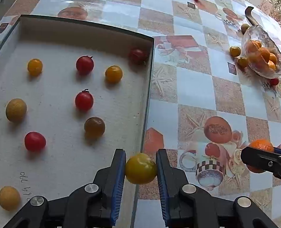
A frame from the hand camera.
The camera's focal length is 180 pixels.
Q1. How far is the yellow cherry tomato near (141, 169) to point (9, 183)?
A1. 162 millimeters

Q2. How far is point (15, 95) to point (105, 99)?
A2. 121 millimeters

Q3. How far is point (120, 122) to point (252, 196)?
A3. 237 millimeters

